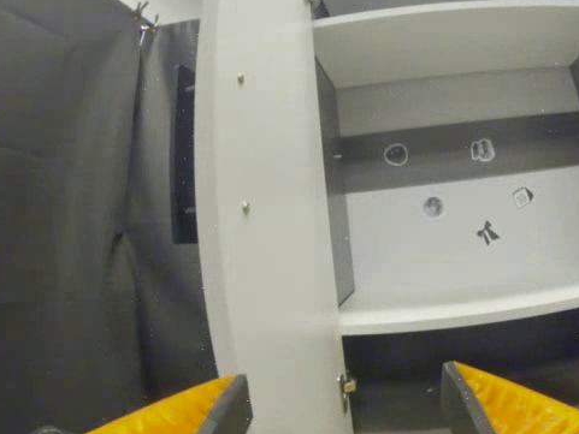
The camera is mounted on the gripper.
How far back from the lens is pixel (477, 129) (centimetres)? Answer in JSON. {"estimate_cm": 68.6}
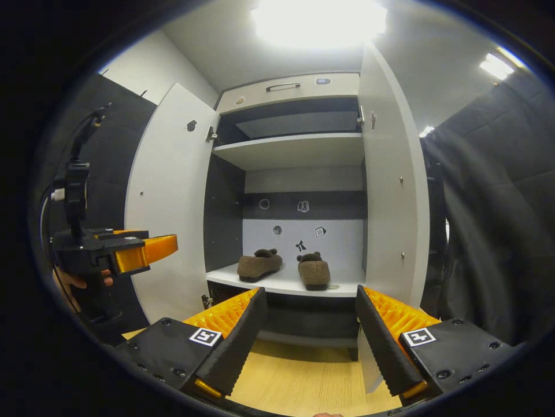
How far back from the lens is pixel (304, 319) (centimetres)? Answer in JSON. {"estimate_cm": 54.0}
